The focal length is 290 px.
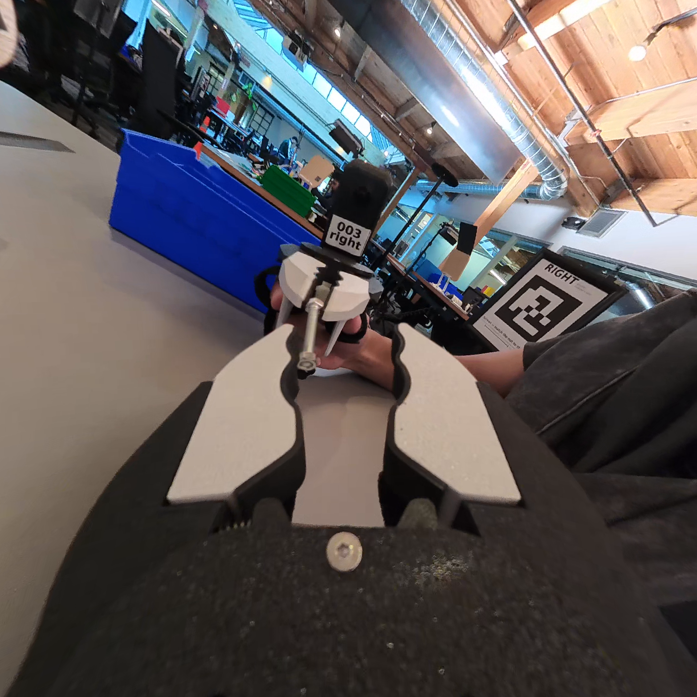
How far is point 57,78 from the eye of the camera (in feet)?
8.253

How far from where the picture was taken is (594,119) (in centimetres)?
319.8

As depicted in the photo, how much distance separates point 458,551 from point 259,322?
36.6 cm

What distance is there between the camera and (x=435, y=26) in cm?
275.5

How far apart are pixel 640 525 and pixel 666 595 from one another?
6.3cm

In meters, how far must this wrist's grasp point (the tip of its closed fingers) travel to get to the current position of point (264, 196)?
1.663

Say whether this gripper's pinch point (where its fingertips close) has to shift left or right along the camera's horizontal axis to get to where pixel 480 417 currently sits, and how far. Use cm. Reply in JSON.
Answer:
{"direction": "right", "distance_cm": 3.7}

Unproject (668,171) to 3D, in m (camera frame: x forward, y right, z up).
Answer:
(3.355, 3.672, 2.031)

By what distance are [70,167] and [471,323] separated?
0.939 metres

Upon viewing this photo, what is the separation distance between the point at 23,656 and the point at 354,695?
0.139 m

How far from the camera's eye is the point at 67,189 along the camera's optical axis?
34.4 cm

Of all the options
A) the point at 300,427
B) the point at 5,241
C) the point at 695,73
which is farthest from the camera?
the point at 695,73

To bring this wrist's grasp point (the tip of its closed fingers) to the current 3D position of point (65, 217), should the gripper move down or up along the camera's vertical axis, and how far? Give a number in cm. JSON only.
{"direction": "up", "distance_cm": 12.5}

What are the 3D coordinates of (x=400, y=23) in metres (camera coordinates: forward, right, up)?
(3.121, 0.560, 3.465)

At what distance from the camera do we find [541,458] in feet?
0.225

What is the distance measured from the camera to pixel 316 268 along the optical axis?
213 millimetres

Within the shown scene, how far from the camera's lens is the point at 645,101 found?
2753 mm

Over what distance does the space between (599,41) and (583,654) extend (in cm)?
454.3

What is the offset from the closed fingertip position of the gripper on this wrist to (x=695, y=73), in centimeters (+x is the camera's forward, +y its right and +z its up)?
(228.7, 288.7, 227.9)

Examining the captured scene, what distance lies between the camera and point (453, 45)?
9.287ft

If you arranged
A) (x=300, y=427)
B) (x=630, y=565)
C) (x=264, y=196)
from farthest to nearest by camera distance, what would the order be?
1. (x=264, y=196)
2. (x=630, y=565)
3. (x=300, y=427)

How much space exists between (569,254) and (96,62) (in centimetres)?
580.2

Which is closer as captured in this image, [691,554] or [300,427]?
[300,427]

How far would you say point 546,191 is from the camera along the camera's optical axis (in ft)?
12.480

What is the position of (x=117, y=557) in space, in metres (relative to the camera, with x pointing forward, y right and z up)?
(0.052, -0.041, -0.037)

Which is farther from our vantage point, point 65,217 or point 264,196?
point 264,196

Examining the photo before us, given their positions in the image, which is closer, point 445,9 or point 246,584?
point 246,584
